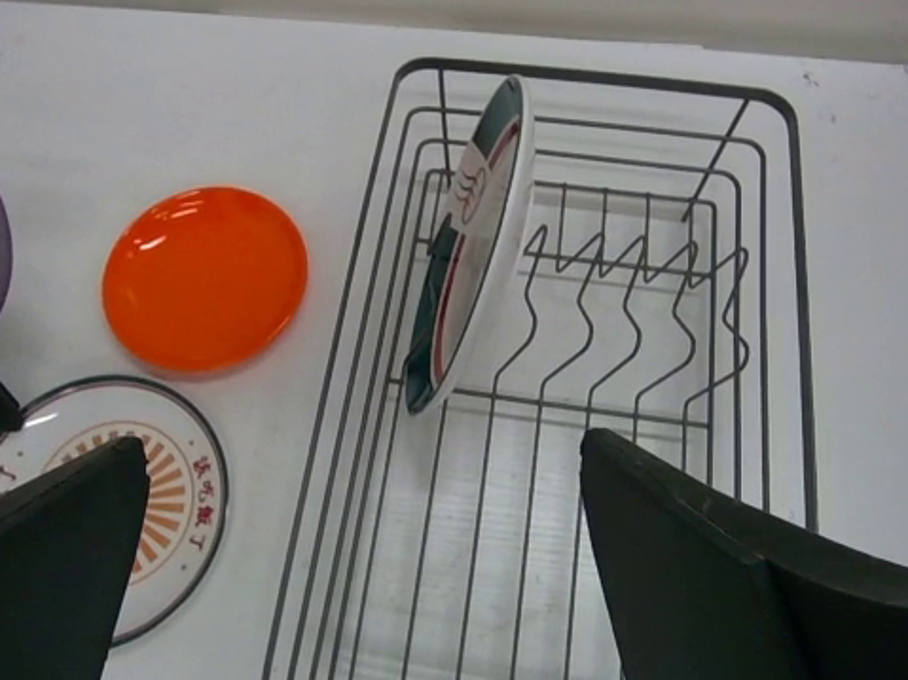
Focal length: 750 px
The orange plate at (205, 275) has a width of 0.148 metres.
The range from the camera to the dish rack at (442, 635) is 0.449 metres.
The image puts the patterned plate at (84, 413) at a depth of 0.518 metres.
